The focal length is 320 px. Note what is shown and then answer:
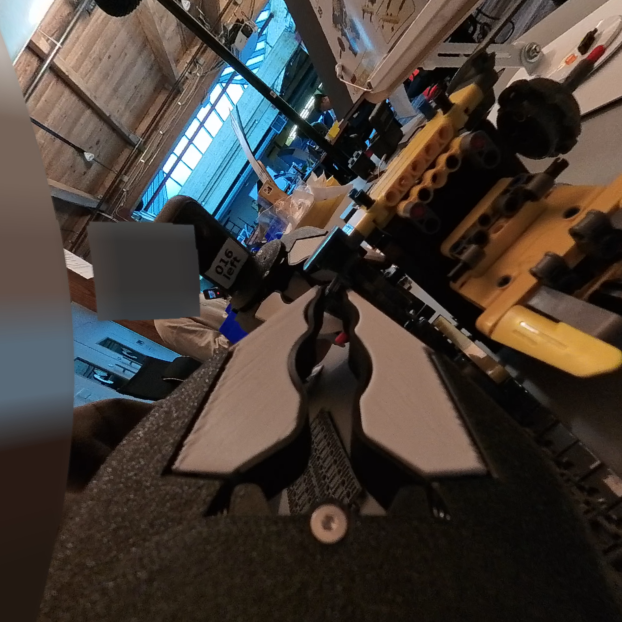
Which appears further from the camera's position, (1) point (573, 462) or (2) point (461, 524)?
(1) point (573, 462)

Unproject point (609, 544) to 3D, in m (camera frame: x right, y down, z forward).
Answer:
(0.106, 0.082, 0.100)

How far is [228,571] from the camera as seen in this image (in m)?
0.046

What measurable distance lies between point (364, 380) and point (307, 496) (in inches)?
8.36

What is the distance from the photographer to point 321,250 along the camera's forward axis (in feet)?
0.487

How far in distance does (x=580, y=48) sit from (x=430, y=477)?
15.54 inches

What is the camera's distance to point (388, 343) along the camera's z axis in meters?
0.098

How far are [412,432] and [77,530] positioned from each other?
0.065 metres

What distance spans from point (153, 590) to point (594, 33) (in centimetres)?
44.2

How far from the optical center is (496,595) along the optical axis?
0.134ft

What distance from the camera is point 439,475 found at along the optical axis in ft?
0.197

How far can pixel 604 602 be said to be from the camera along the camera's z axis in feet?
0.137

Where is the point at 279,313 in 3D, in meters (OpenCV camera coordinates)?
(-0.010, 0.001, 0.115)

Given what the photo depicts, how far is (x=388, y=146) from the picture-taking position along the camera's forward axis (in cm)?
71.4

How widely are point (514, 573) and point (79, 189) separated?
6670 mm

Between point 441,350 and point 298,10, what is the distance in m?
0.505

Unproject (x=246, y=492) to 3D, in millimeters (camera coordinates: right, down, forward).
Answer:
(-12, 34, 59)

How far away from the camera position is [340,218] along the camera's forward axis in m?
0.784

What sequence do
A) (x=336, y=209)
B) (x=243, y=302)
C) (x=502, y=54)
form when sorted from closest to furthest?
(x=243, y=302) → (x=502, y=54) → (x=336, y=209)

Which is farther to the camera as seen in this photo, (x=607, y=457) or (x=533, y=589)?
(x=607, y=457)

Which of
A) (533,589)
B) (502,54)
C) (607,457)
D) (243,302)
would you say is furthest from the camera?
(502,54)

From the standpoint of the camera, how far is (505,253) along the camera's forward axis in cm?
12.1
